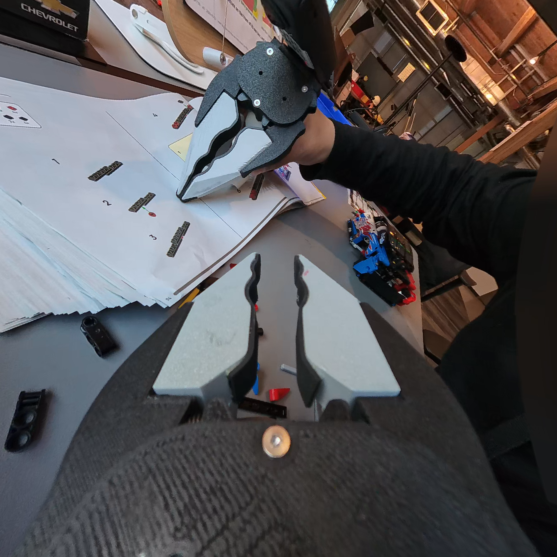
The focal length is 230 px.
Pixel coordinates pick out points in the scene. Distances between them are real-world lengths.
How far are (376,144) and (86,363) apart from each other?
1.234ft

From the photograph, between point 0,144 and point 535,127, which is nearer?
point 0,144

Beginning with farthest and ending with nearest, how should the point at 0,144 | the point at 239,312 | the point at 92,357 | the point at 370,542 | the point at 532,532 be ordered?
the point at 532,532 → the point at 0,144 → the point at 92,357 → the point at 239,312 → the point at 370,542

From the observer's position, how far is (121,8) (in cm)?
38.3

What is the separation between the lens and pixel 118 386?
0.211 ft

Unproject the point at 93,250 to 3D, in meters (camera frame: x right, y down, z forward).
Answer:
(-0.117, -0.018, 0.147)

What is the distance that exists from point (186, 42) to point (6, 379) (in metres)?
0.386

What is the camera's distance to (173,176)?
0.243 meters

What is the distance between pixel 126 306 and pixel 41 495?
0.091 m

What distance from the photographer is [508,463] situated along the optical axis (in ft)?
0.763

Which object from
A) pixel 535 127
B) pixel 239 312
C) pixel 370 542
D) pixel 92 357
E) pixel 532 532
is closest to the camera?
pixel 370 542

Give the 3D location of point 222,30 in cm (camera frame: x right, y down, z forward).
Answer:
(-7.7, -34.0, 31.9)

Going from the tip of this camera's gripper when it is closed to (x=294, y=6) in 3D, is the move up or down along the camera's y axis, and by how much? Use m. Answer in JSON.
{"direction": "up", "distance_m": 0.139}

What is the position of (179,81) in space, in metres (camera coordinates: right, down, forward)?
(-0.162, -0.325, 0.384)

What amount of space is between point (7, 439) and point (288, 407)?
15.5cm

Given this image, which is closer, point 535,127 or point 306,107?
point 306,107

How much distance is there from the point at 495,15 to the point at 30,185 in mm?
7831

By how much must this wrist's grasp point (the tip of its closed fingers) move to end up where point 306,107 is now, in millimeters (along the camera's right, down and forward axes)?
(25, -136, 55)

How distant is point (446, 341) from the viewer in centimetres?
55.5

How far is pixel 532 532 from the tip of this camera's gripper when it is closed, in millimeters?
325

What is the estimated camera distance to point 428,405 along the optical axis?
6.0 cm

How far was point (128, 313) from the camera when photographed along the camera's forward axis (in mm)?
152

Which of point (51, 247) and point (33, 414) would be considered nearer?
point (33, 414)

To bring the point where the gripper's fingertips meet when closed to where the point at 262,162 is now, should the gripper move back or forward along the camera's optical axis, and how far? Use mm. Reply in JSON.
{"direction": "forward", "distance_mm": 66}

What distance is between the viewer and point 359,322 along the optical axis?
0.085 meters

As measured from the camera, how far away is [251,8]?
361 millimetres

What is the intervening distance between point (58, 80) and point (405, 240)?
0.542 metres
